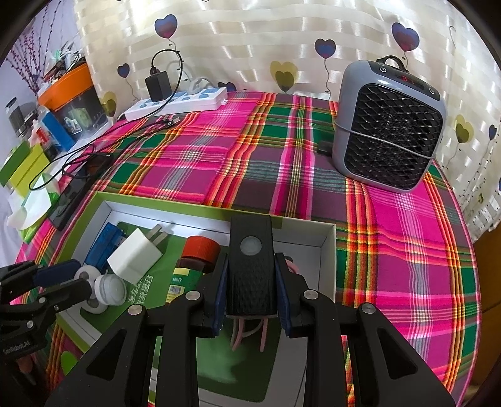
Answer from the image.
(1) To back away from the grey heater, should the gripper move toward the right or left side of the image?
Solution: Left
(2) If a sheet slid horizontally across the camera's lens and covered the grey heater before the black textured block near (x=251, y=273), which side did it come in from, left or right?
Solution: Right
